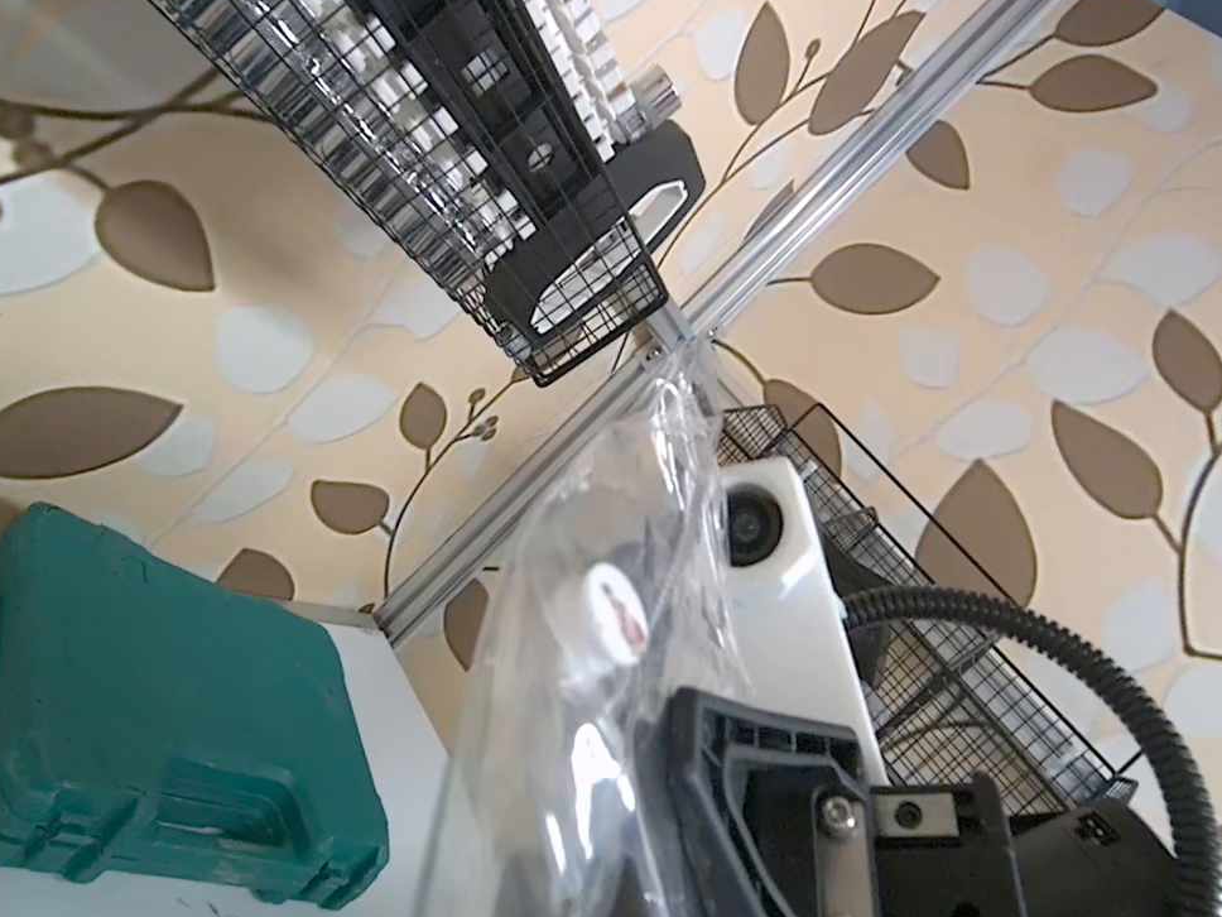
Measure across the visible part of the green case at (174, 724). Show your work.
Real size: about 17.5 cm
Edge pixels: (158, 876), (191, 574)
Size in the image = sqrt((191 - 158)^2 + (876 - 574)^2) = 304 px
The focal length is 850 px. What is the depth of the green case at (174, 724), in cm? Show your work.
Distance = focal length * real size / size in the image = 850 * 17.5 / 304 = 48.9 cm
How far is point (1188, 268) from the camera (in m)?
0.72
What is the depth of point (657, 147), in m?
0.41
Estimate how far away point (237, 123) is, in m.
0.46
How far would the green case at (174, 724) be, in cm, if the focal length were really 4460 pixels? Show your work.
Distance = focal length * real size / size in the image = 4460 * 17.5 / 304 = 256.7 cm
